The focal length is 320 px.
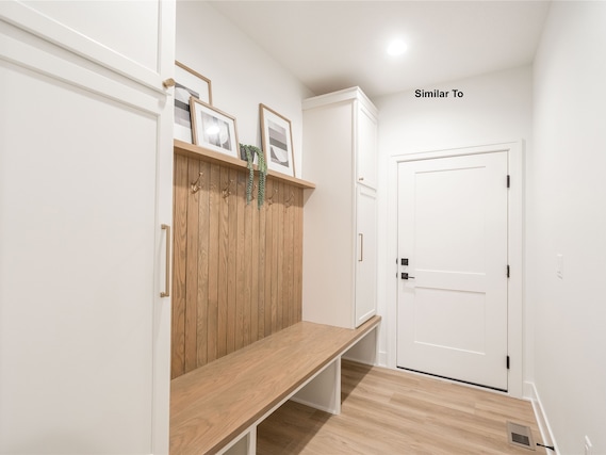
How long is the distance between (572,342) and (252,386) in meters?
1.56

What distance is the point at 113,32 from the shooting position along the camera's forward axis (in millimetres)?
934

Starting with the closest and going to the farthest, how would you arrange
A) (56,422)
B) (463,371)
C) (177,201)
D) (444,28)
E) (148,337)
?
(56,422) → (148,337) → (177,201) → (444,28) → (463,371)

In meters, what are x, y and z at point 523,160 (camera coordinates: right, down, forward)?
(1.82, -0.55, 2.71)

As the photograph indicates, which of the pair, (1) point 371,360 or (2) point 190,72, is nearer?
(2) point 190,72

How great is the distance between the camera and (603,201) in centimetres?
117

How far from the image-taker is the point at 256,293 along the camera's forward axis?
238cm

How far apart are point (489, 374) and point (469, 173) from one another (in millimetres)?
1731

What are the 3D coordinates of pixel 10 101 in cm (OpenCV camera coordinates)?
(-67, -29, 73)

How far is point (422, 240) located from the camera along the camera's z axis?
3069 mm

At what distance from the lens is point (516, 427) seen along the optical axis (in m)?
2.22

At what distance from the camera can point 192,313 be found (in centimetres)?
186

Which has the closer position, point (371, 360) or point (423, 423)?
point (423, 423)

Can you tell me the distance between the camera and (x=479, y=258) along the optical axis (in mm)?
2835

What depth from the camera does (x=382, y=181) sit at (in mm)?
3288

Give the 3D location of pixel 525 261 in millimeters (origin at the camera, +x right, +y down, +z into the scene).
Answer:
(1816, 278, 2681)

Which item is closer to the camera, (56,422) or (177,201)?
(56,422)

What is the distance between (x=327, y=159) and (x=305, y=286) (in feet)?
3.82

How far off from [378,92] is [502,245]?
1.82 metres

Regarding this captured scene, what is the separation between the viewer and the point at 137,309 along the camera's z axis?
1000 millimetres

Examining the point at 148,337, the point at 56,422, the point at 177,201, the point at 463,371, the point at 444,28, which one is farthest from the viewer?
the point at 463,371

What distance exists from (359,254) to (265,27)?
1.89 m

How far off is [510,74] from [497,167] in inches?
31.6
